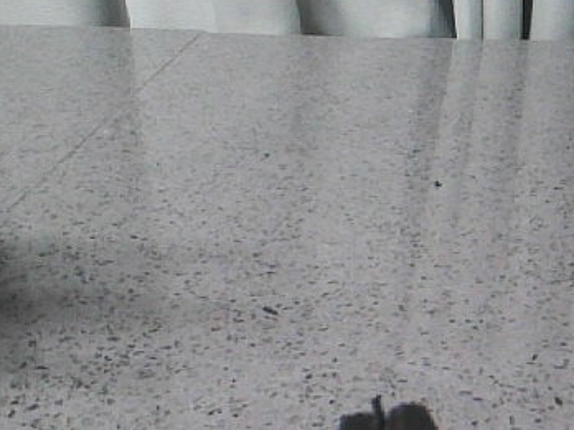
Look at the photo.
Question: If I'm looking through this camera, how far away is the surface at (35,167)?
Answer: About 400mm from the camera.

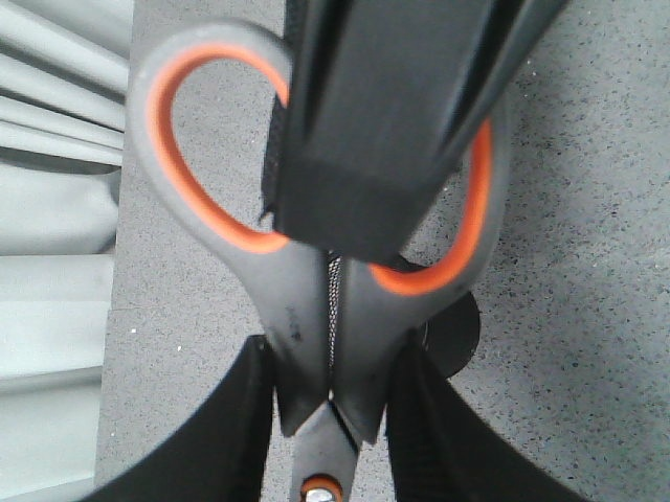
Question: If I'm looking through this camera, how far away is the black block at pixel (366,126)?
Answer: About 81mm from the camera.

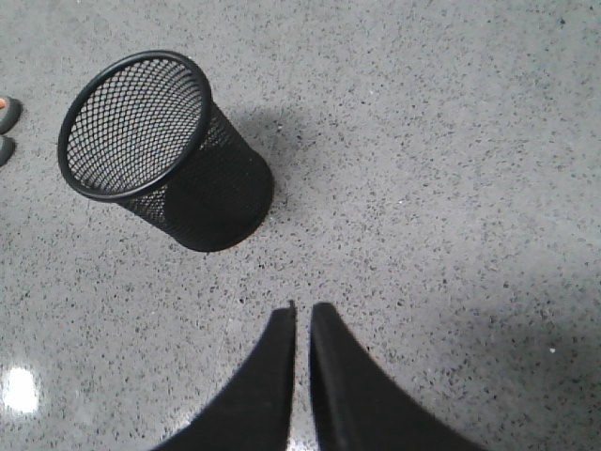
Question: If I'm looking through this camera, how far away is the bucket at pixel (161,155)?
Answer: About 313mm from the camera.

